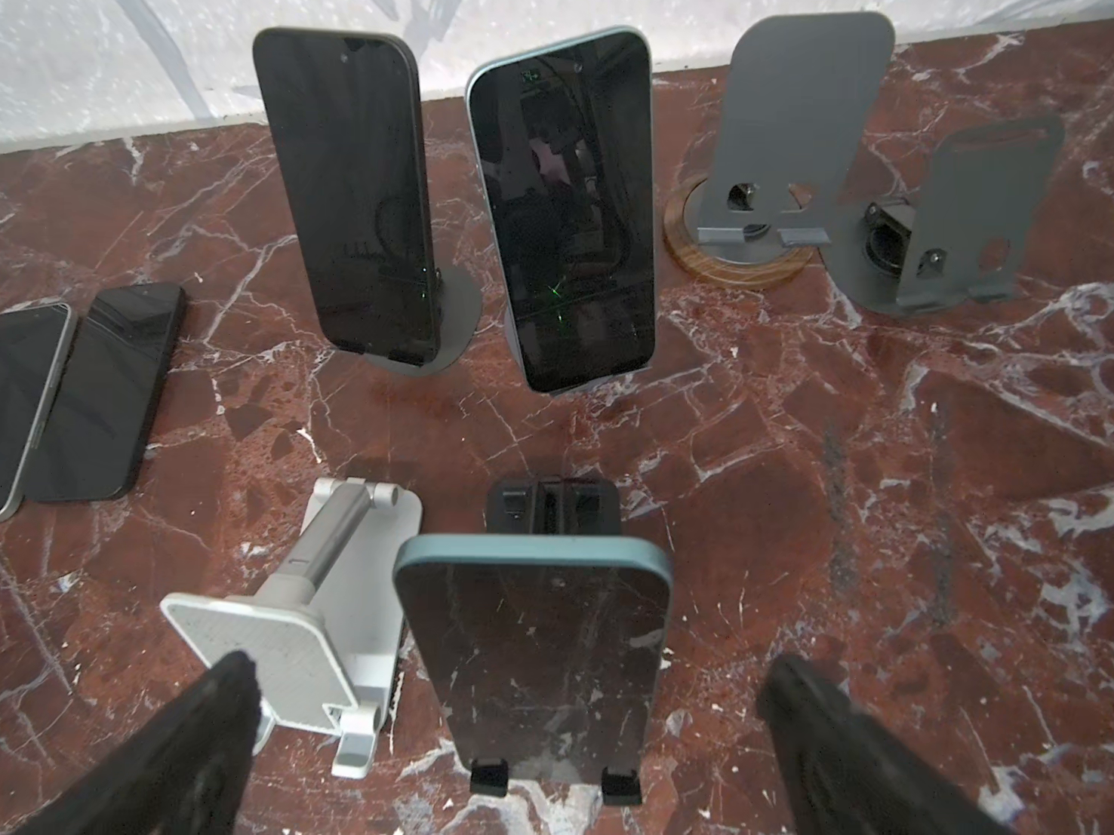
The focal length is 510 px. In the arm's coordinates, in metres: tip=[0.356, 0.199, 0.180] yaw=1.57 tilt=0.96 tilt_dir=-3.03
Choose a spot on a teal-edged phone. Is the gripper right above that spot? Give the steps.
Teal-edged phone: at (535, 616)
Spot straight below the gripper: (534, 675)
Error right in the picture ≈ 0.004 m
Error up in the picture ≈ 0.013 m
Picture right, in the arm's axes = (cos(yaw), sin(yaw)) = (cos(1.57), sin(1.57)) = (0.001, 1.000)
Picture up, in the arm's axes = (-sin(yaw), cos(yaw)) = (-1.000, 0.001)
Move = error right × picture right + error up × picture up = 0.004 × (0.001, 1.000) + 0.013 × (-1.000, 0.001) = (-0.013, 0.004) m
Goal = tip + move = (0.356, 0.199) + (-0.013, 0.004) = (0.343, 0.203) m
Length of the move = √((-0.013)² + 0.004²) = 0.014 m
Lined up (within 0.02 m)? 0.014 < 0.02, so yes
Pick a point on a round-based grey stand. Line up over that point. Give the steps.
Round-based grey stand: at (460, 296)
Spot straight below the gripper: (534, 675)
Error right in the picture ≈ -0.053 m
Error up in the picture ≈ 0.210 m
Picture right, in the arm's axes = (cos(yaw), sin(yaw)) = (cos(1.57), sin(1.57)) = (0.001, 1.000)
Picture up, in the arm's axes = (-sin(yaw), cos(yaw)) = (-1.000, 0.001)
Move = error right × picture right + error up × picture up = -0.053 × (0.001, 1.000) + 0.210 × (-1.000, 0.001) = (-0.210, -0.053) m
Goal = tip + move = (0.356, 0.199) + (-0.210, -0.053) = (0.146, 0.146) m
Length of the move = √((-0.210)² + (-0.053)²) = 0.217 m
Lined up already (within 0.02 m)? 0.217 ≥ 0.02, so no
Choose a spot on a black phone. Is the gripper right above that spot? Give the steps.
Black phone: at (339, 82)
Spot straight below the gripper: (534, 675)
Error right in the picture ≈ -0.066 m
Error up in the picture ≈ 0.198 m
Picture right, in the arm's axes = (cos(yaw), sin(yaw)) = (cos(1.57), sin(1.57)) = (0.001, 1.000)
Picture up, in the arm's axes = (-sin(yaw), cos(yaw)) = (-1.000, 0.001)
Move = error right × picture right + error up × picture up = -0.066 × (0.001, 1.000) + 0.198 × (-1.000, 0.001) = (-0.198, -0.066) m
Goal = tip + move = (0.356, 0.199) + (-0.198, -0.066) = (0.158, 0.133) m
Length of the move = √((-0.198)² + (-0.066)²) = 0.209 m
Lined up (within 0.02 m)? 0.209 ≥ 0.02, so no
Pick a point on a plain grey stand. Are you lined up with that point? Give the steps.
Plain grey stand: at (807, 63)
Spot straight below the gripper: (534, 675)
Error right in the picture ≈ 0.135 m
Error up in the picture ≈ 0.230 m
Picture right, in the arm's axes = (cos(yaw), sin(yaw)) = (cos(1.57), sin(1.57)) = (0.001, 1.000)
Picture up, in the arm's axes = (-sin(yaw), cos(yaw)) = (-1.000, 0.001)
Move = error right × picture right + error up × picture up = 0.135 × (0.001, 1.000) + 0.230 × (-1.000, 0.001) = (-0.230, 0.135) m
Goal = tip + move = (0.356, 0.199) + (-0.230, 0.135) = (0.126, 0.334) m
Length of the move = √((-0.230)² + 0.135²) = 0.267 m
Lined up (within 0.02 m)? 0.267 ≥ 0.02, so no
